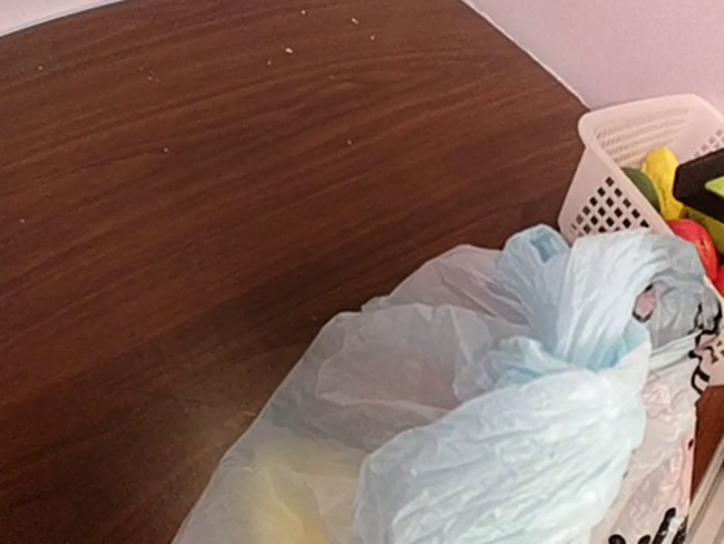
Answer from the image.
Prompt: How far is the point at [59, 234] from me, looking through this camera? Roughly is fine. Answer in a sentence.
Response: From the lens, the point at [59, 234] is about 12 inches away.

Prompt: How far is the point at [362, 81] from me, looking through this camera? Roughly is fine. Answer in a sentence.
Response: From the lens, the point at [362, 81] is about 19 inches away.

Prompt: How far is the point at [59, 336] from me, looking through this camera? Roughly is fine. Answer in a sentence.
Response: From the lens, the point at [59, 336] is about 11 inches away.

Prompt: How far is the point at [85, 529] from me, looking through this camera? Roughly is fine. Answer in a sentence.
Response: From the lens, the point at [85, 529] is about 9 inches away.

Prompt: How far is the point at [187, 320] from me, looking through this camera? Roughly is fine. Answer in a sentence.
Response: From the lens, the point at [187, 320] is about 12 inches away.

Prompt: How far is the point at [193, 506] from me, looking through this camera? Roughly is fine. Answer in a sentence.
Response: From the lens, the point at [193, 506] is about 10 inches away.

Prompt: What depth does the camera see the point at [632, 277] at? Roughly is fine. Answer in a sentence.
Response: Looking through the camera, the point at [632, 277] is about 5 inches away.

